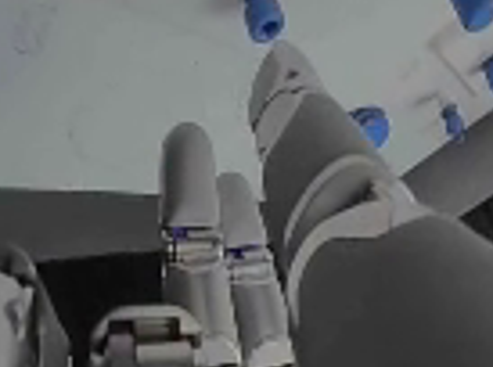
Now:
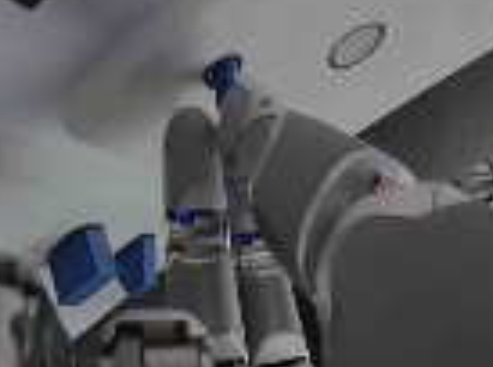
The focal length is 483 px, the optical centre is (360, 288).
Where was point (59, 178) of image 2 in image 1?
out of view
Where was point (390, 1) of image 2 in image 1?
out of view
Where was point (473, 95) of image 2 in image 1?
out of view
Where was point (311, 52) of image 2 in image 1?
out of view
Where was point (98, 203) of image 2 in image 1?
out of view
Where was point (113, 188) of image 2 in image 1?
out of view
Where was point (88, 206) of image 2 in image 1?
out of view
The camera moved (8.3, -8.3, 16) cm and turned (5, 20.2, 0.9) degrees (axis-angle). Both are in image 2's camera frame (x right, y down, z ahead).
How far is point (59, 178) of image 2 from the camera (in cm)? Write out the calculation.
Match in image 1: out of view, so can't triangulate
Depth by eye ~ 13.1 cm
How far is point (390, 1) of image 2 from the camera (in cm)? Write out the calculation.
Match in image 1: out of view, so can't triangulate
Depth by eye ~ 15.2 cm
